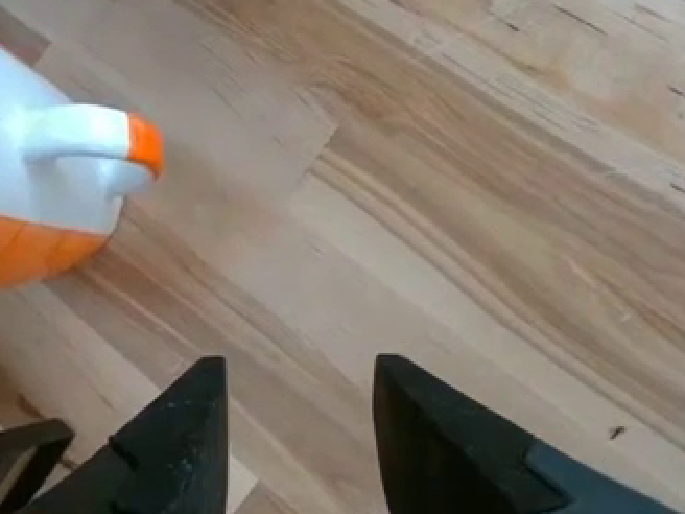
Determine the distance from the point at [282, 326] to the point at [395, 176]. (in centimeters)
7 centimeters.

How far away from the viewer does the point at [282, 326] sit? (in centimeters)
26 centimeters.

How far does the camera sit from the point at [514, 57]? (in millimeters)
255 millimeters.

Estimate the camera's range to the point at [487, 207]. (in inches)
10 inches.

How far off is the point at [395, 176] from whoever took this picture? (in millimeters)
258 millimeters.

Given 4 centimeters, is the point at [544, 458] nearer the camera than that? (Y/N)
N.

